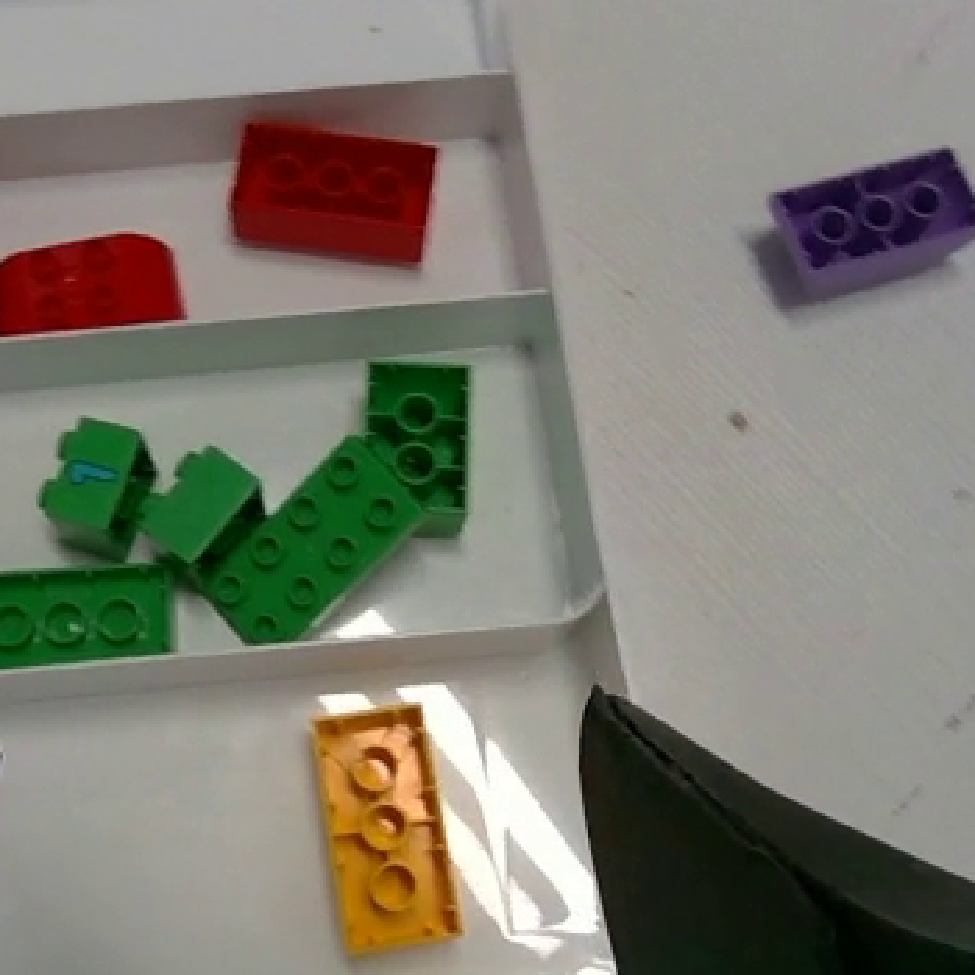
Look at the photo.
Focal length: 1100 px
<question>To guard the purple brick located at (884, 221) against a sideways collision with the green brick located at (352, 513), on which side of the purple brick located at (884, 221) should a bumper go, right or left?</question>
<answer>Left.</answer>
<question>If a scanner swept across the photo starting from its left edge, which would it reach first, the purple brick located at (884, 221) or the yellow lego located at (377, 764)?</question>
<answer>The yellow lego.</answer>
